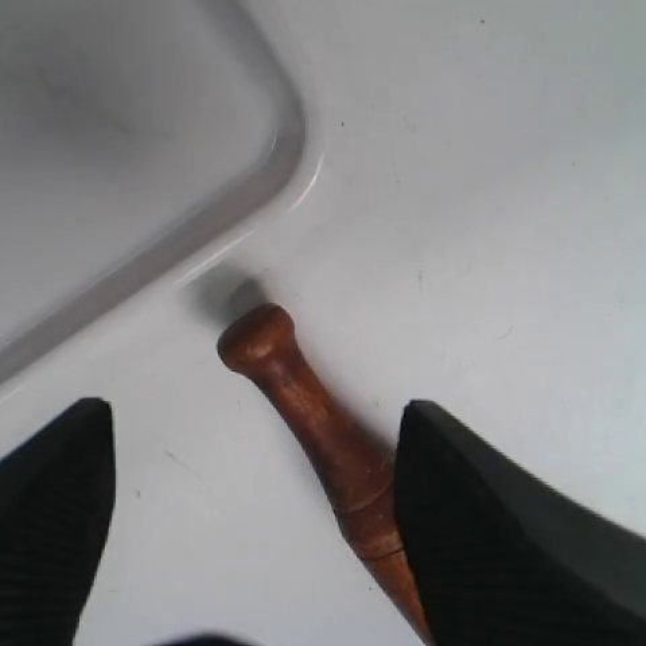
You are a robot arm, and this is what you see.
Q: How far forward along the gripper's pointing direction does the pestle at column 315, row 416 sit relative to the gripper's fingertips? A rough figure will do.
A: roughly 7 centimetres
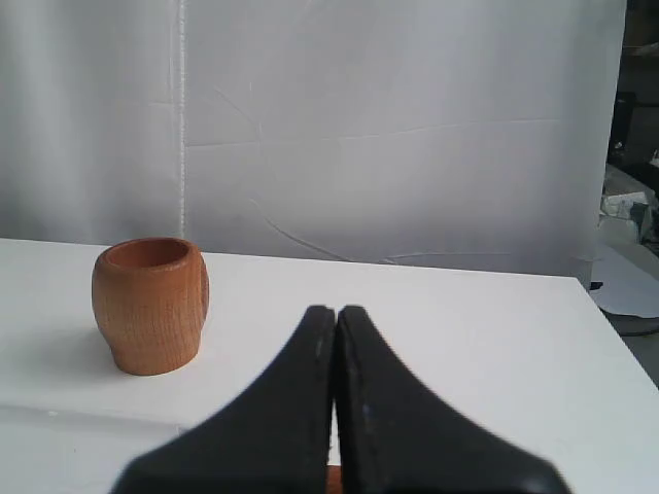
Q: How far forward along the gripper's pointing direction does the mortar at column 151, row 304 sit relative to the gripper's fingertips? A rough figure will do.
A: roughly 30 centimetres
